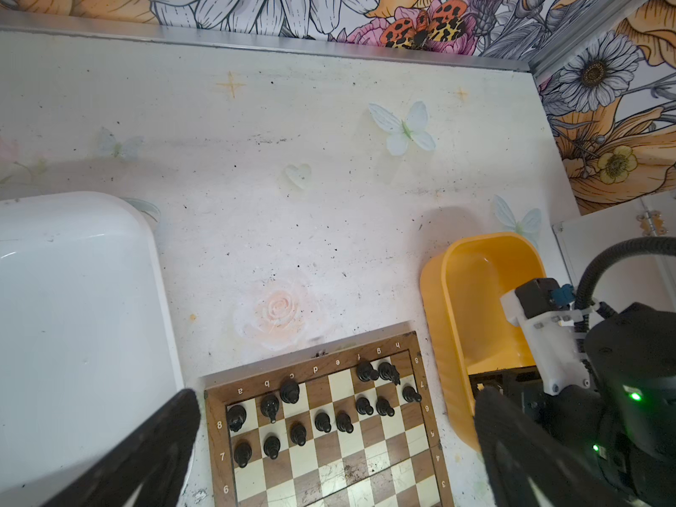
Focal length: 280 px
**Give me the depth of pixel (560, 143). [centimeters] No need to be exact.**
Approximately 60 centimeters

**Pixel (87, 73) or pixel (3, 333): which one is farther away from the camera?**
Pixel (87, 73)

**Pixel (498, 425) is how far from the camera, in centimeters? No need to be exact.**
Approximately 8 centimeters

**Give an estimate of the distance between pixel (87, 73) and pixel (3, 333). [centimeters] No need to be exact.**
Approximately 26 centimeters

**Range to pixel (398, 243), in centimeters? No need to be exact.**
Approximately 39 centimeters

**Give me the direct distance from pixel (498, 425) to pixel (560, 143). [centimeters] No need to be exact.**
Approximately 72 centimeters

